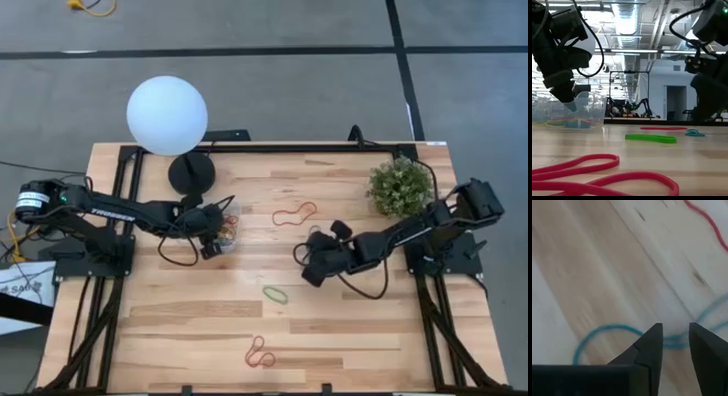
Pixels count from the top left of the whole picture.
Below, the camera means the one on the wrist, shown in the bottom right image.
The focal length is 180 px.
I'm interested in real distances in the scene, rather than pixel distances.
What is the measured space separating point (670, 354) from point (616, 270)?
0.253 ft

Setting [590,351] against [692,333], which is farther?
[590,351]

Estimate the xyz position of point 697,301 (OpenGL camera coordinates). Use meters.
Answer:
(0.054, -0.003, -0.134)

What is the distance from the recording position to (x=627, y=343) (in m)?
0.13

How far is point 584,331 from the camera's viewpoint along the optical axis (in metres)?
0.13

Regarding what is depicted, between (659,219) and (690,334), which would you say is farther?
(659,219)

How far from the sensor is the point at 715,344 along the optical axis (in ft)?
0.23

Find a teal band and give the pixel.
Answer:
[724, 316]

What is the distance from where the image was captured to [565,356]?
129mm

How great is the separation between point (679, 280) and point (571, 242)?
0.309ft

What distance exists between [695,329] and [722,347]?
0.074 ft

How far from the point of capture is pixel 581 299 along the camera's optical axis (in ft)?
0.46

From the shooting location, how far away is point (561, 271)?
0.15m

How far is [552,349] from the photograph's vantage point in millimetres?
131

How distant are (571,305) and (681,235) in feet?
0.35

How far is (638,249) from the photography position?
15.0 centimetres

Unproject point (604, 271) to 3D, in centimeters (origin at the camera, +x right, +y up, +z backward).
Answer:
(-1.9, 2.1, -14.6)

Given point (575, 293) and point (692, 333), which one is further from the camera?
point (575, 293)
